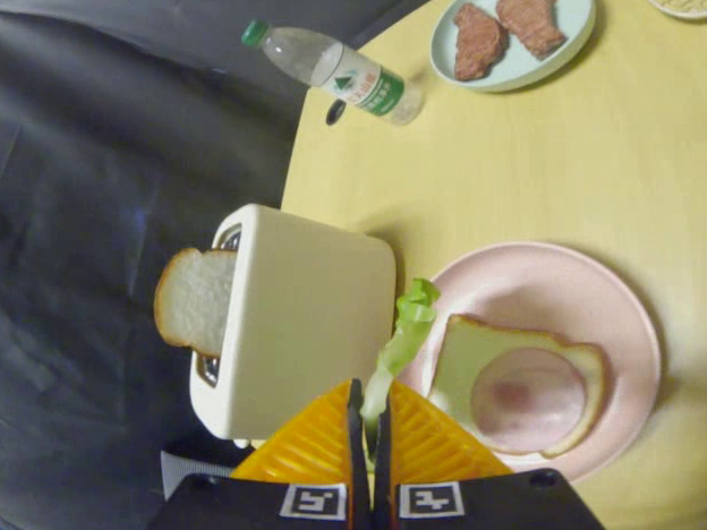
What's the distance to the pink plate located at column 604, row 291 from the camera position? Reply in plain English.
Answer: The distance between the lens and the pink plate located at column 604, row 291 is 7.9in.
What's the distance to the pale blue plate located at column 576, row 31 from the camera position? Reply in plain English.
Answer: The distance between the lens and the pale blue plate located at column 576, row 31 is 9.2in.
What's the distance to the cream toaster located at column 304, row 319 from the camera position? Reply in plain English.
Answer: The distance between the lens and the cream toaster located at column 304, row 319 is 11.8in.
What's the distance to the surface at column 422, row 433 from the camera position? Reply in plain English.
Answer: The distance between the lens and the surface at column 422, row 433 is 4.1in.
What's the distance to the surface at column 406, row 262 from the camera position? Reply in plain English.
Answer: The distance between the lens and the surface at column 406, row 262 is 15.1in.
What's the distance to the surface at column 346, row 314 from the camera position? Reply in plain English.
Answer: The distance between the lens and the surface at column 346, row 314 is 12.9in.
I want to know how far the surface at column 684, row 230 is from the camera. Reply in plain English.
Answer: The surface at column 684, row 230 is at a depth of 6.7in.
Please give distance of the surface at column 121, row 35 from the pale blue plate located at column 576, row 31. Reply in plain English.
Answer: The distance of the surface at column 121, row 35 from the pale blue plate located at column 576, row 31 is about 35.8in.
